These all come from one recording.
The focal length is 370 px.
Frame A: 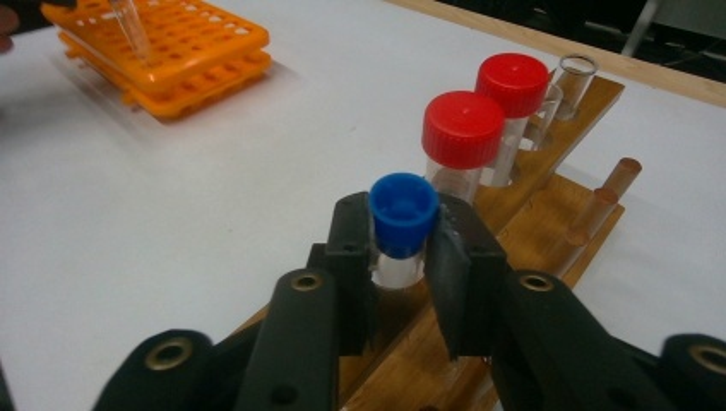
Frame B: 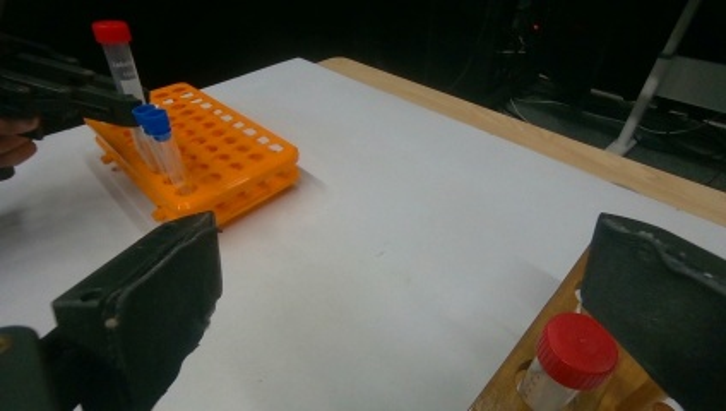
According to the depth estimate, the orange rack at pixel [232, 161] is 13 inches from the camera.
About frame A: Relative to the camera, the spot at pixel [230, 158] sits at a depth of 11 inches.
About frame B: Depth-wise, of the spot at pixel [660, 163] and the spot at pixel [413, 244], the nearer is the spot at pixel [413, 244].
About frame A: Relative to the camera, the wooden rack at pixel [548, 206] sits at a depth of 9 inches.
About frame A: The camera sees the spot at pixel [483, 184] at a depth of 6 inches.
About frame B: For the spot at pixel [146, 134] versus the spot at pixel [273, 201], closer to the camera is the spot at pixel [146, 134].
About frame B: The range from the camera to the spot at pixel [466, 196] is 15 inches.
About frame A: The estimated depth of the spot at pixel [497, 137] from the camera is 4 inches.
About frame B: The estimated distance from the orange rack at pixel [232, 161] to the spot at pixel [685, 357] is 13 inches.
